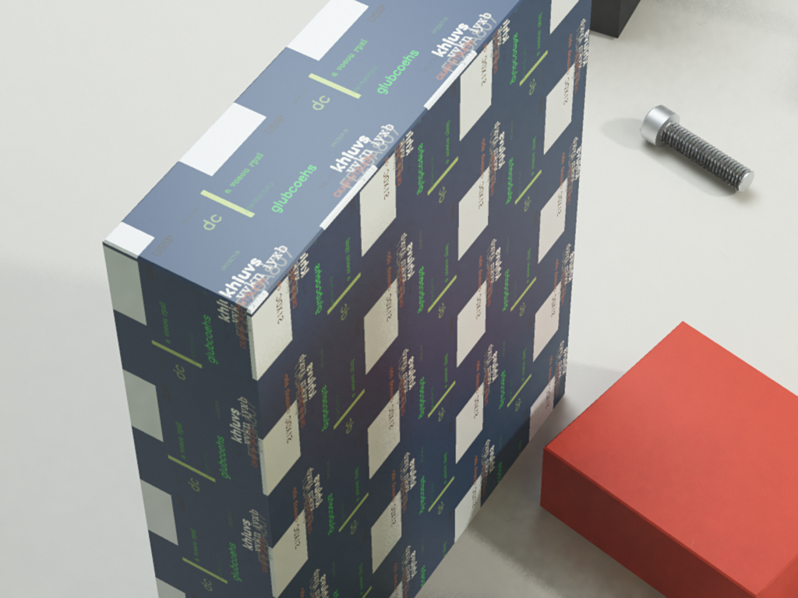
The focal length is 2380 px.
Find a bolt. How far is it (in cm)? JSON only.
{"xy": [693, 147], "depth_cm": 114.3}
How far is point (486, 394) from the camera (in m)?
0.96
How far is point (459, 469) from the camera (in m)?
0.97
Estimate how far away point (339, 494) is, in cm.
86.4
